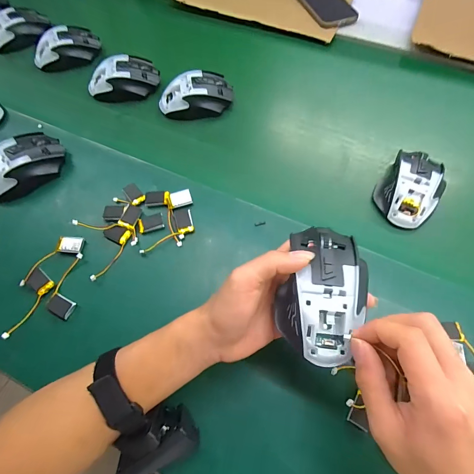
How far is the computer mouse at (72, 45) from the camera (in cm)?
53.3
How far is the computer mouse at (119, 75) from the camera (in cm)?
49.3
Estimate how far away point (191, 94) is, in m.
0.446
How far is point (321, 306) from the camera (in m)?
0.231
